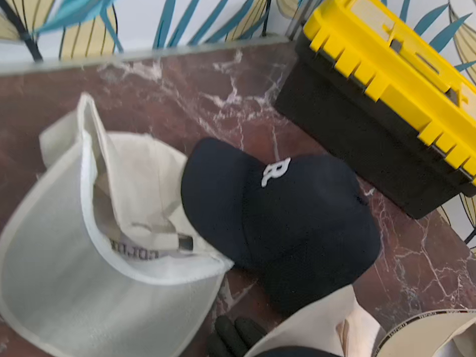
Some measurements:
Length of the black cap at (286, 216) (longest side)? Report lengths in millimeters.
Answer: 238 millimeters
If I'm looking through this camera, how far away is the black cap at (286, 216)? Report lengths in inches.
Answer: 14.2 inches
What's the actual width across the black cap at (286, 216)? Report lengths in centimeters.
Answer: 16.4 centimeters
